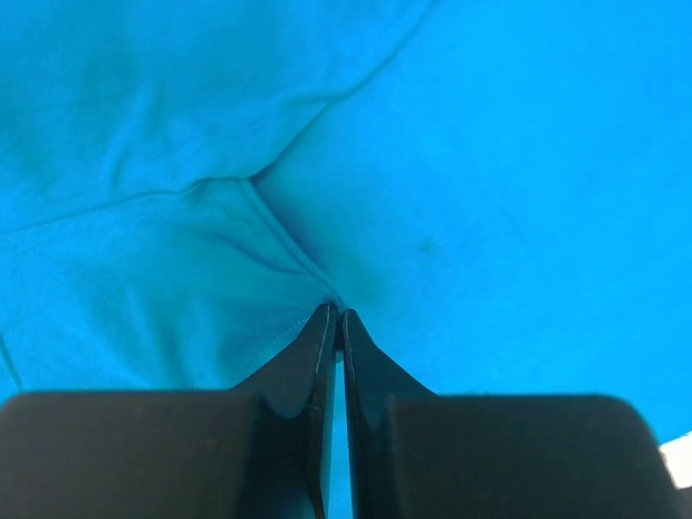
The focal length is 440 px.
<question>Depth estimate for the spot at pixel [414, 396], please.</question>
<answer>1.3 inches</answer>
<question>Say the depth of the spot at pixel [317, 288].</question>
<answer>6.5 inches</answer>
<question>From this vantage point, how far off is the spot at pixel [251, 354]?</question>
<answer>6.9 inches</answer>
<question>Can you tell me which is farther away, the spot at pixel [266, 108] or the spot at pixel [217, 288]?</question>
<answer>the spot at pixel [217, 288]</answer>
